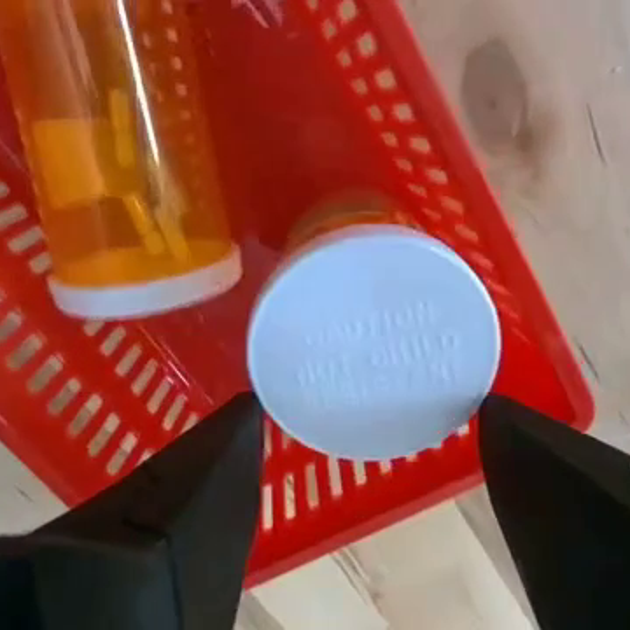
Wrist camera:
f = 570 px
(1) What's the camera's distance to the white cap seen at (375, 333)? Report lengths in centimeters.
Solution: 9.7 centimeters
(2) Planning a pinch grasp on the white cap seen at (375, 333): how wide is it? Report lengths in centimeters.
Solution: 4.3 centimeters
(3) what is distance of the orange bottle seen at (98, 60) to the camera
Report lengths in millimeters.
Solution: 106 millimeters
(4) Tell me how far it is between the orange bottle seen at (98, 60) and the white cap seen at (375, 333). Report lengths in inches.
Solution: 2.9 inches
